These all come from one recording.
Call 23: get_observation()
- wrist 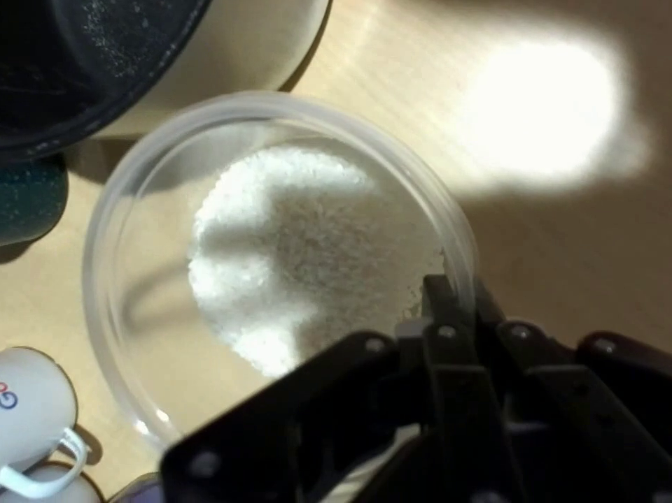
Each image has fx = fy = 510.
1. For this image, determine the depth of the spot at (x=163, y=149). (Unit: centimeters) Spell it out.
eighteen centimetres
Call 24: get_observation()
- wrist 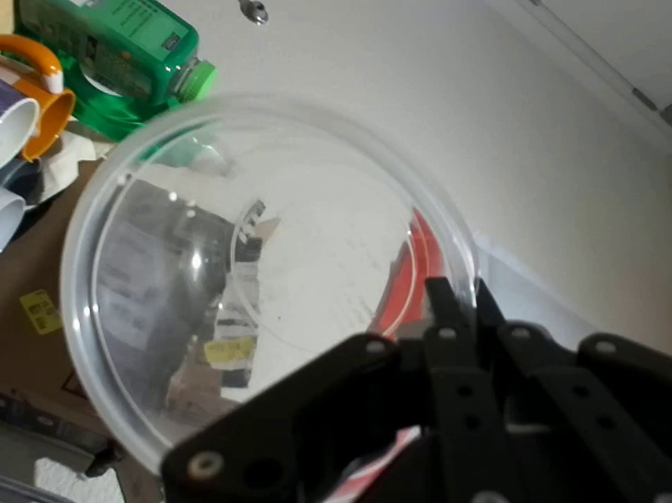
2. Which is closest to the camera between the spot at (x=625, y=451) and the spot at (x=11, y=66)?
the spot at (x=625, y=451)
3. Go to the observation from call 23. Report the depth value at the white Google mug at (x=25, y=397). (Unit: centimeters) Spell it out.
thirty-eight centimetres
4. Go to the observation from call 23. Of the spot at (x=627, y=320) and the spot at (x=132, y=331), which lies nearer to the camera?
the spot at (x=132, y=331)
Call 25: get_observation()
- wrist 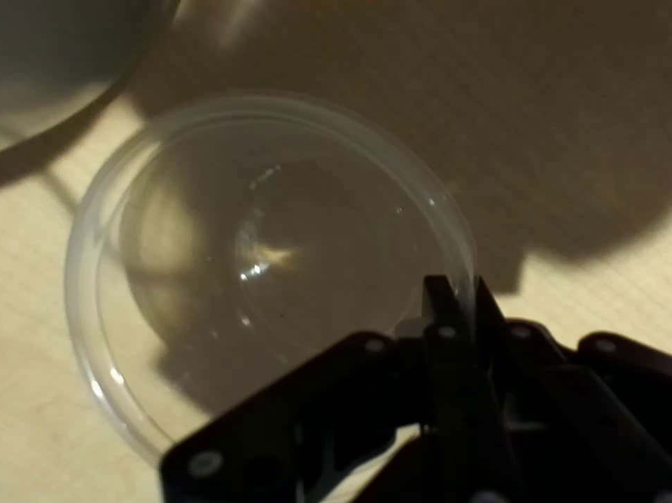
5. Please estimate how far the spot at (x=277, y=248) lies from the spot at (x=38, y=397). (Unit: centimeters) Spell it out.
seventeen centimetres
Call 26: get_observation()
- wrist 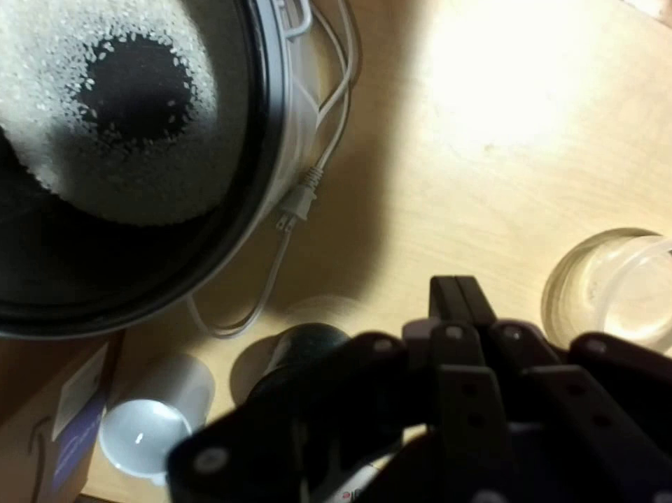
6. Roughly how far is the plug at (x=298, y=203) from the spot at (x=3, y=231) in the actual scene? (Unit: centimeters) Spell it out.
twenty-one centimetres
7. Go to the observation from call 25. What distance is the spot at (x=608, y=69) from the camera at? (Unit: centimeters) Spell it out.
twenty-one centimetres
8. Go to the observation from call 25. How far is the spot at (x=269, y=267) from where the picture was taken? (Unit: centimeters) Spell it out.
twenty-three centimetres
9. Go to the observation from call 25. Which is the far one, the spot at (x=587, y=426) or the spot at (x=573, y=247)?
the spot at (x=573, y=247)
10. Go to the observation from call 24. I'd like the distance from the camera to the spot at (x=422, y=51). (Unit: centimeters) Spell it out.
one hundred eighty-three centimetres
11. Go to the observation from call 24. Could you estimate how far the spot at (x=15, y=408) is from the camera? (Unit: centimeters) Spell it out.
fifty-nine centimetres
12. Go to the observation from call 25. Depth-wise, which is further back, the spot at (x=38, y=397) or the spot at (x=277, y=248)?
the spot at (x=38, y=397)
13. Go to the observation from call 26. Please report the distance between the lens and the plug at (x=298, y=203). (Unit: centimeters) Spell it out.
forty-five centimetres
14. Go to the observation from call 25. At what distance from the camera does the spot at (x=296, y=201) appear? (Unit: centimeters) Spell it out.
twenty-two centimetres
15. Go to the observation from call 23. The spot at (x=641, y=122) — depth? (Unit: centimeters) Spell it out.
twenty-seven centimetres
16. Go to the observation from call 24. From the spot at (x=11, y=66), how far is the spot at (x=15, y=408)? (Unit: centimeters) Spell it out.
thirty-seven centimetres
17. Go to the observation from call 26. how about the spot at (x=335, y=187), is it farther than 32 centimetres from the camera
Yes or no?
yes
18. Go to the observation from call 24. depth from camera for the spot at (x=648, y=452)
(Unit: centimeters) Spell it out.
eight centimetres
